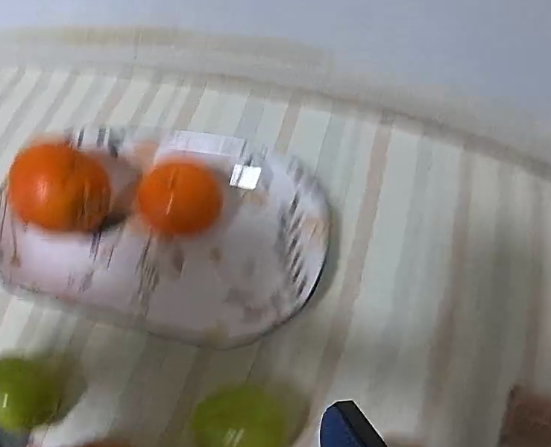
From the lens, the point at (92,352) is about 306 mm away.
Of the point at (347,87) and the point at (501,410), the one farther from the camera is the point at (347,87).
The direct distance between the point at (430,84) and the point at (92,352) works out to 356 mm.
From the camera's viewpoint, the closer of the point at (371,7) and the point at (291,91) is the point at (371,7).
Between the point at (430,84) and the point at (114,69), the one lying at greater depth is the point at (114,69).
